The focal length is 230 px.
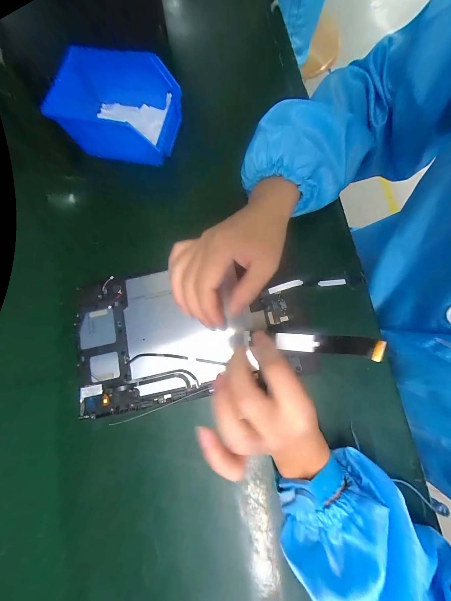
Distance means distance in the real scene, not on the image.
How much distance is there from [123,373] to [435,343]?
30.5cm

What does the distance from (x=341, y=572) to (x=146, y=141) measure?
0.450m

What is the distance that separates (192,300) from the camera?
0.208 m

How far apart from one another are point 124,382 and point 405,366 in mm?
301

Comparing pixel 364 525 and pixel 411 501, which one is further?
pixel 411 501

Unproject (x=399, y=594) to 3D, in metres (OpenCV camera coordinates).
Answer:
(0.121, 0.204, 0.158)

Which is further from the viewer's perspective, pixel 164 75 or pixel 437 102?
pixel 164 75

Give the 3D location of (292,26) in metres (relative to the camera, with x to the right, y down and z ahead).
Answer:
(0.172, -0.710, 0.588)

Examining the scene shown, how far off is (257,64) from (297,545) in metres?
0.596

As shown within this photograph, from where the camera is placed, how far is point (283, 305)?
0.830ft

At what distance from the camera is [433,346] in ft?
0.660

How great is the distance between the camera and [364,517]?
176mm

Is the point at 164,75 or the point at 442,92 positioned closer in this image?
the point at 442,92

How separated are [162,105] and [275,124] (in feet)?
0.666

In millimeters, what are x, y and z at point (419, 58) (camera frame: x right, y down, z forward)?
(170, -212, 199)

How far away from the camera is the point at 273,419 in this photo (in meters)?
0.156

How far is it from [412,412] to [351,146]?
298mm

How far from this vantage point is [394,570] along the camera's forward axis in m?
0.165

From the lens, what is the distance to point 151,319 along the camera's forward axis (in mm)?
264

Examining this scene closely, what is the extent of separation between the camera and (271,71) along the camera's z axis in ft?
1.202

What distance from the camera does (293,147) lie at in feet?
0.730

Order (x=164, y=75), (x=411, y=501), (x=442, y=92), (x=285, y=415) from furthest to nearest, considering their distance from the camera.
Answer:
(x=164, y=75) → (x=411, y=501) → (x=442, y=92) → (x=285, y=415)

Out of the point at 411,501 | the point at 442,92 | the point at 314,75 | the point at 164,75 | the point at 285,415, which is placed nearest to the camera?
the point at 285,415
